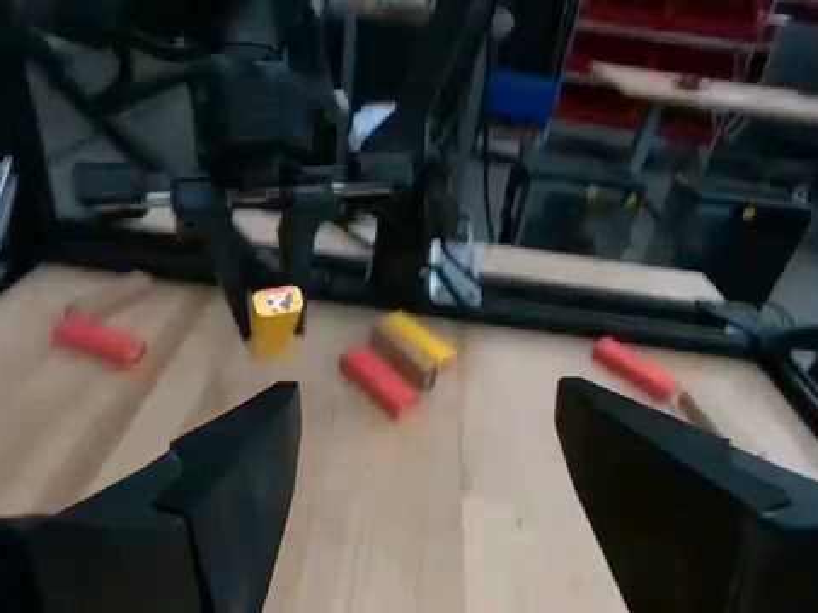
Prompt: A rope from the camera is just long enough to reach the red block at (365,366). Would it reach the yellow block at (278,300) too?
Response: Yes

Prompt: For which would a laser rangefinder at the camera measure a longer light flight time: the red block at (365,366) or the yellow block at (278,300)?
Response: The red block

